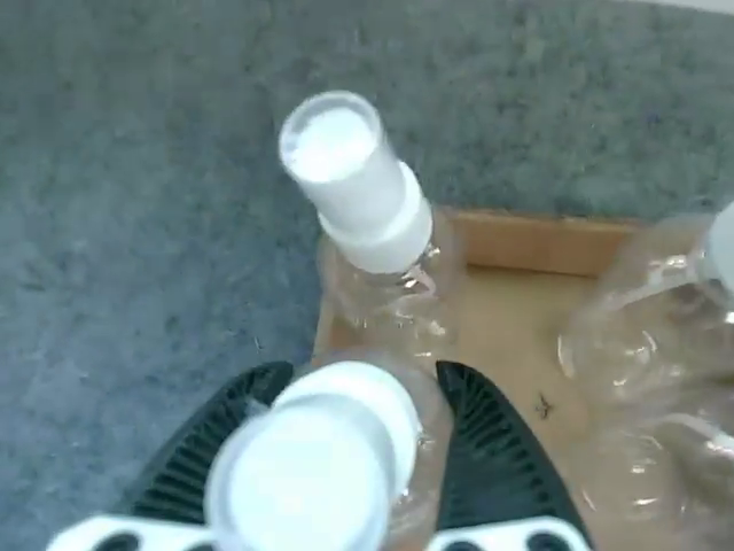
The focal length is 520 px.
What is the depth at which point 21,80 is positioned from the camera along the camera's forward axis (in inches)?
11.92

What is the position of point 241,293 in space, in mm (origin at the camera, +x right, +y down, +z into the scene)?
(-63, 8, 235)

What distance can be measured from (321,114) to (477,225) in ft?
0.372

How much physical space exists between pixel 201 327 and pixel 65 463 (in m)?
0.078

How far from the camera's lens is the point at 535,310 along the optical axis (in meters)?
0.214

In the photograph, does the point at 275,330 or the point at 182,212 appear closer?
the point at 275,330

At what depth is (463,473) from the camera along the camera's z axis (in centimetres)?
9.0

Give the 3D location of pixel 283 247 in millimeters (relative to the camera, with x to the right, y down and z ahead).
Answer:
(-45, -13, 241)

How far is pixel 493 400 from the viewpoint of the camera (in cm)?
10.7

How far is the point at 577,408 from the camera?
0.652 feet

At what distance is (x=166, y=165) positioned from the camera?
0.267m

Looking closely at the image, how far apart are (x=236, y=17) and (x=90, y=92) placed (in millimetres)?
93

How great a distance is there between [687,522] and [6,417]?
0.279 m

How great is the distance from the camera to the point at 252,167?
25.9 cm

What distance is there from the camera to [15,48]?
31.4 cm

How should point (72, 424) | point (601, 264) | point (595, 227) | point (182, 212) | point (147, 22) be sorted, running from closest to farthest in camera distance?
point (595, 227), point (601, 264), point (72, 424), point (182, 212), point (147, 22)

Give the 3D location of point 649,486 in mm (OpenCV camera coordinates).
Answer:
(97, 76, 186)

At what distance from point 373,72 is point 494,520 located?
0.785ft

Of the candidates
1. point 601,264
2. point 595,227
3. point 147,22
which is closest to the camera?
point 595,227

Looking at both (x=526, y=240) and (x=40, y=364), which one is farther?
(x=40, y=364)

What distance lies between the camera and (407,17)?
280 mm

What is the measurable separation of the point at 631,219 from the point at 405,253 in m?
0.148

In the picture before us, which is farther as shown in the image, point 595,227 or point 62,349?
point 62,349
